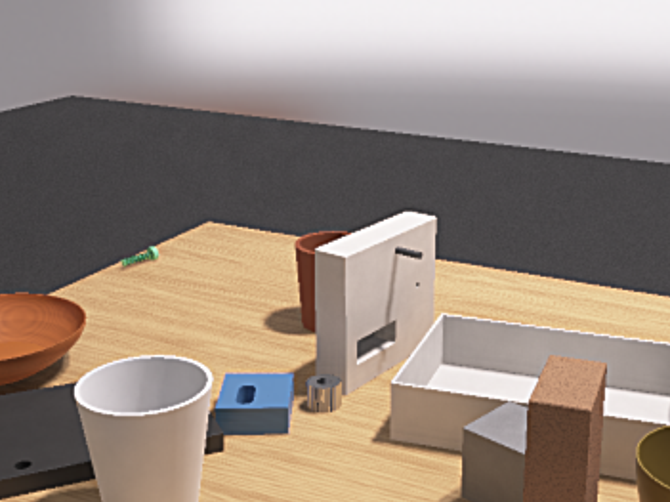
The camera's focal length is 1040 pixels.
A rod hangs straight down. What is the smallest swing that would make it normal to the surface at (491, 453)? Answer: roughly 89°
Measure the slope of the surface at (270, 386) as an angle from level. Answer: roughly 0°
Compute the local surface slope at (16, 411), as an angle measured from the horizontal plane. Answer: roughly 0°
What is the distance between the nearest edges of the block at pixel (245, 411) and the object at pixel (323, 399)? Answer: roughly 12 mm
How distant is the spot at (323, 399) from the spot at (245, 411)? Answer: roughly 68 mm
